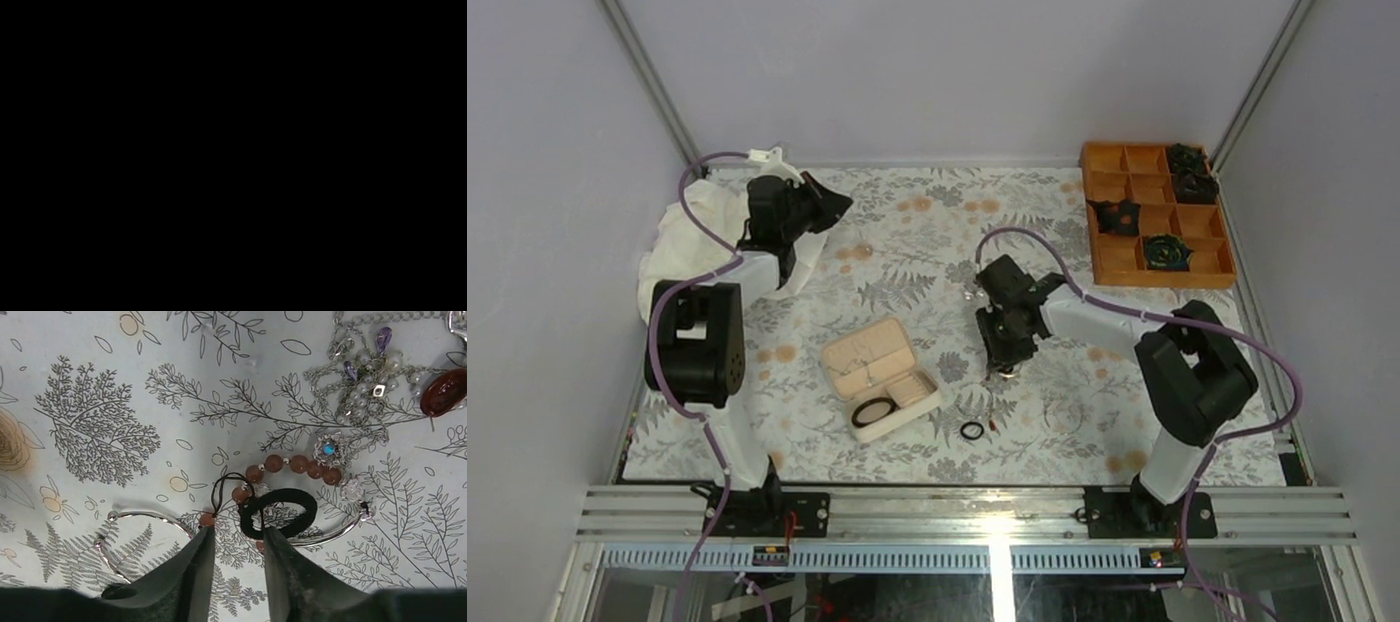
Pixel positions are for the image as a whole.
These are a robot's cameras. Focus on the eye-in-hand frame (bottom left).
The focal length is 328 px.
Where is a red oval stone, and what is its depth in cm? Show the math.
Pixel: (447, 388)
Edges: (436, 378), (457, 403)
Size in pixels = sqrt((457 - 436)**2 + (403 - 378)**2) = 33 px
Physical size ~ 1.2 cm
Depth = focal length * physical size / size in pixels = 328 * 1.2 / 33 = 11.9 cm
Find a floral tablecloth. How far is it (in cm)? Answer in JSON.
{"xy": [97, 413], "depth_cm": 14.7}
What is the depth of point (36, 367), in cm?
14.0
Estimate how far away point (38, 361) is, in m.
0.138
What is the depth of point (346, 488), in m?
0.146
